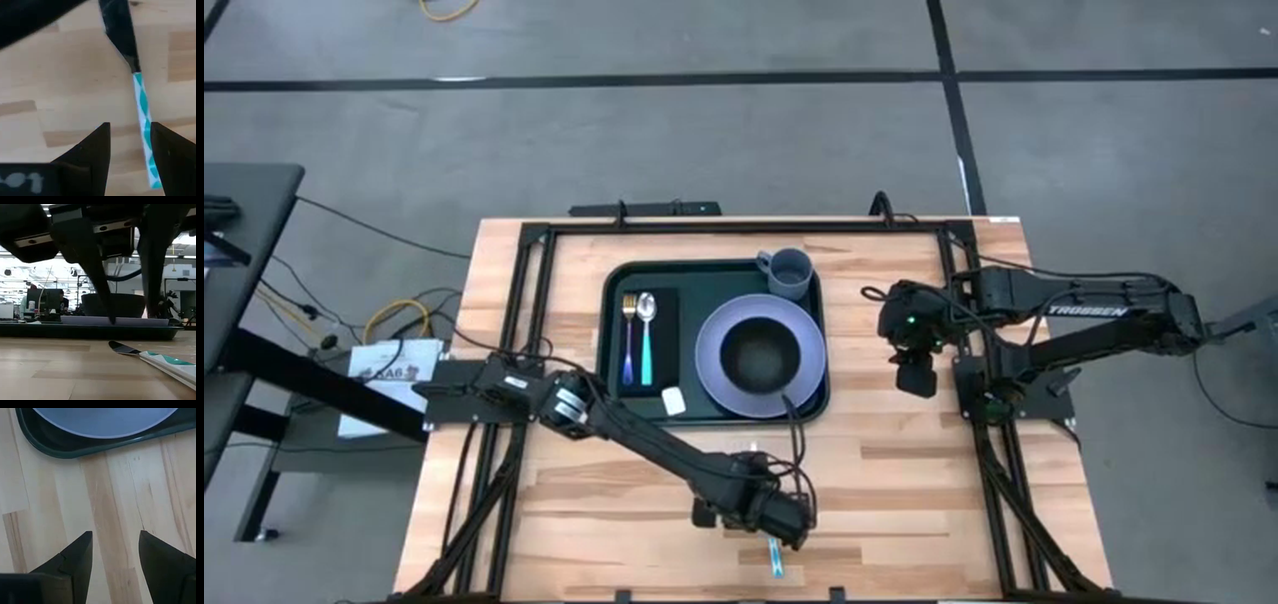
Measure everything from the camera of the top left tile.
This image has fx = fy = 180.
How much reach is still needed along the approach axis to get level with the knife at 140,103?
3.8 cm
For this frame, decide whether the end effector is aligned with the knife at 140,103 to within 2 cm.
Yes
